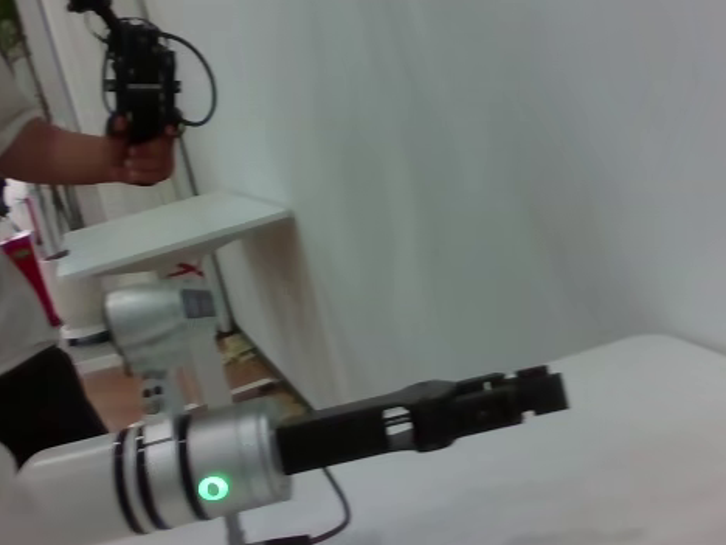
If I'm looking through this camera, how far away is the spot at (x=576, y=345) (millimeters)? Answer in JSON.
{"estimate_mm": 1029}

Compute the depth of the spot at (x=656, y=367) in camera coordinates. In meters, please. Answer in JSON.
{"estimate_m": 0.81}

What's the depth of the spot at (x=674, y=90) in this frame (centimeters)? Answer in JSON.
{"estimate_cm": 77}

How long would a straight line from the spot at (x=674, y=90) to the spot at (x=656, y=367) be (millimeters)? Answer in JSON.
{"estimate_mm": 231}

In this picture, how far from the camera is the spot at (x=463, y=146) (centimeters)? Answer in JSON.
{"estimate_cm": 116}

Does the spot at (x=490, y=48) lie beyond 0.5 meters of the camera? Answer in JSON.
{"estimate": true}

